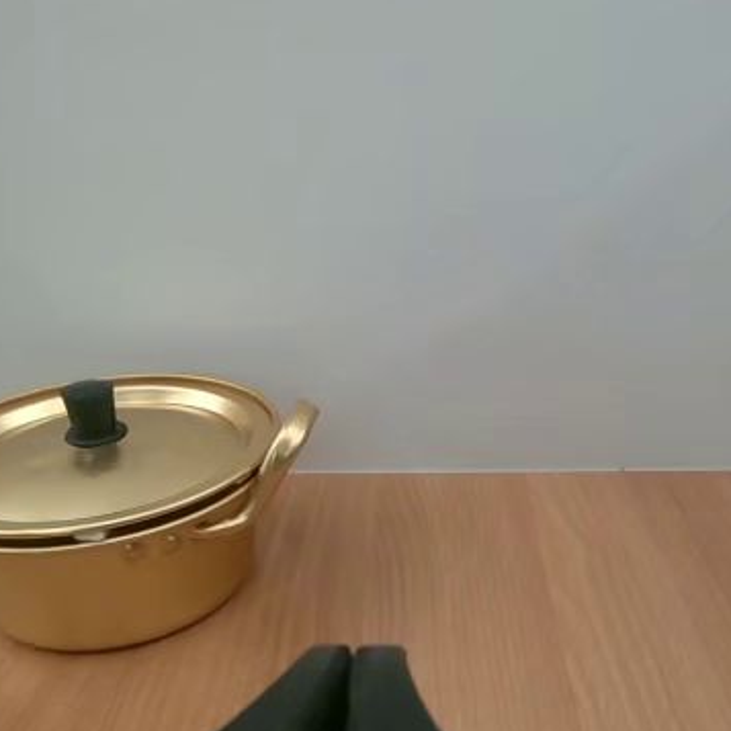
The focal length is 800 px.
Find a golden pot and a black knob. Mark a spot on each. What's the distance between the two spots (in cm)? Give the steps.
Golden pot: pixel (111, 590), depth ≈ 32.6 cm
Black knob: pixel (91, 416), depth ≈ 35.5 cm
Offset in the image plane ≈ 7.7 cm
Depth offset = 35.5 − 32.6 = 2.9 cm
Total distance = √(offset in the image plane² + depth offset²) = √(7.7² + 2.9²) = 8.2 cm
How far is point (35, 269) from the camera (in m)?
0.43
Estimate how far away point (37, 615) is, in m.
0.33
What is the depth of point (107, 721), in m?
0.32
